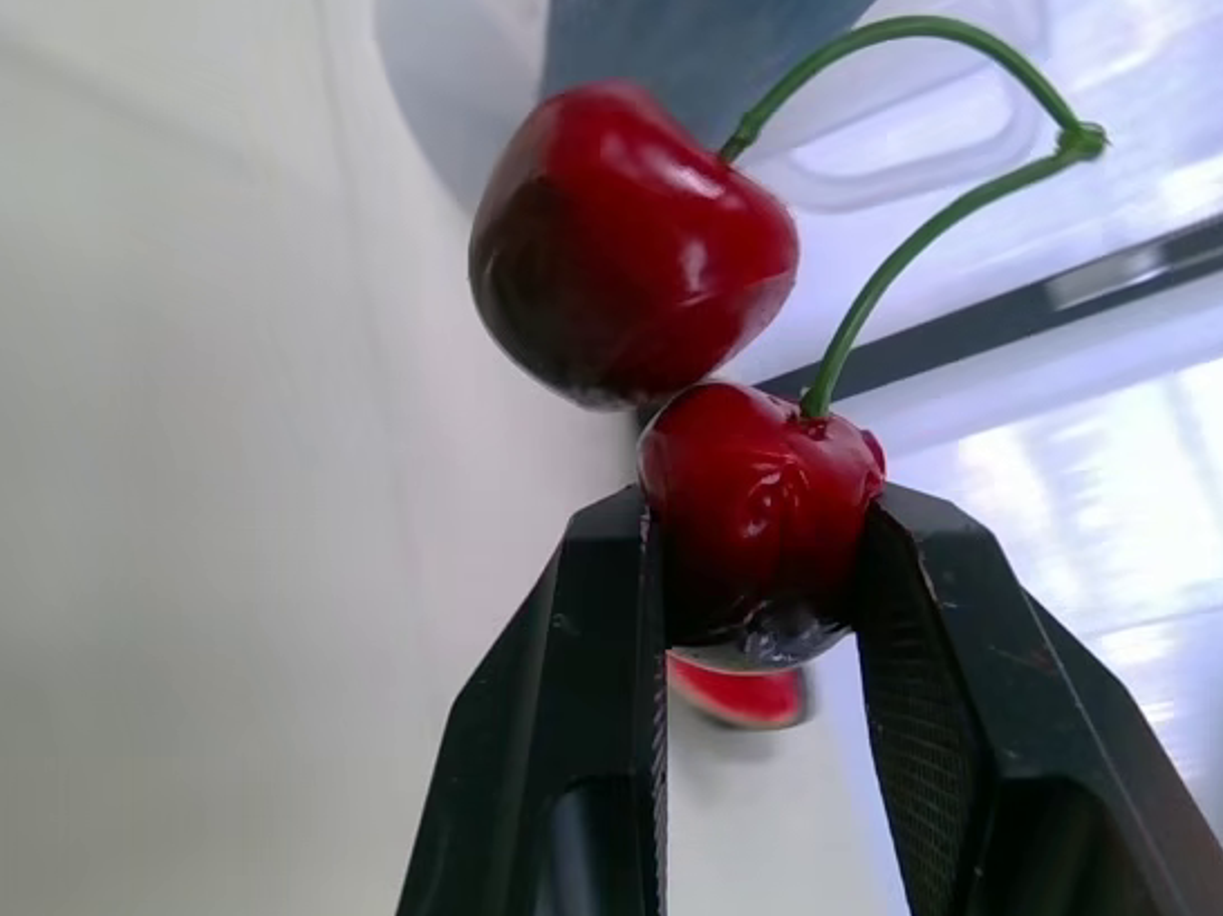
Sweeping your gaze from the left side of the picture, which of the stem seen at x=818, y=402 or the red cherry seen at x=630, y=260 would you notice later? the stem
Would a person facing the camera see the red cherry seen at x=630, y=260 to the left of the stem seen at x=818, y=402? no
